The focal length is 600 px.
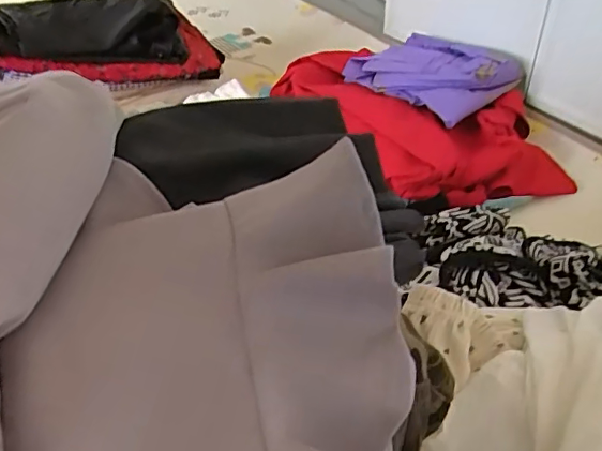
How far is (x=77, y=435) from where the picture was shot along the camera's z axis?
0.23 metres

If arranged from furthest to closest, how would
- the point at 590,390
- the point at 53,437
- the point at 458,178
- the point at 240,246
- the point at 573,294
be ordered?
the point at 458,178 → the point at 573,294 → the point at 590,390 → the point at 240,246 → the point at 53,437

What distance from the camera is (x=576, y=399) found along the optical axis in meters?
0.40

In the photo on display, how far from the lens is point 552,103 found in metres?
0.99

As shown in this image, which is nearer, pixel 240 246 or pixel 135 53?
pixel 240 246

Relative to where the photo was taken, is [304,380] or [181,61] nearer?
[304,380]

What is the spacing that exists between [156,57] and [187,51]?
0.08 meters

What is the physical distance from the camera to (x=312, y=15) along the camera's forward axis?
1.56 m

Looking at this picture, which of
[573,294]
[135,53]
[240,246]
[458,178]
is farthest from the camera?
[135,53]

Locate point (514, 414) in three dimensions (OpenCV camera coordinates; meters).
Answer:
(0.152, 0.134, 0.418)

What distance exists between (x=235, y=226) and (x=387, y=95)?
0.82m

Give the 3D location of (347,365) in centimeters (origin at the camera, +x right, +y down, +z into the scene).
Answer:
(1.9, 5.7, 24.0)

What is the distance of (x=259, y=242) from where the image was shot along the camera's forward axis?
269mm

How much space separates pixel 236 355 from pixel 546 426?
0.858 feet

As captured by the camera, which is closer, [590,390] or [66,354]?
[66,354]

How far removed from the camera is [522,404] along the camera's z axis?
0.42m

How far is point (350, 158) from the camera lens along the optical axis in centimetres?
26.7

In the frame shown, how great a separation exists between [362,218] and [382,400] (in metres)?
0.08

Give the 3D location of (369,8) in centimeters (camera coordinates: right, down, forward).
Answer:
(20.8, -66.4, 182.7)

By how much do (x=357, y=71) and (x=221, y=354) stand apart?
0.93 m

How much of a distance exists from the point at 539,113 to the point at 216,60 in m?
0.61

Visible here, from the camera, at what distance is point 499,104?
998 mm

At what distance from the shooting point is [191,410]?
23.3 centimetres
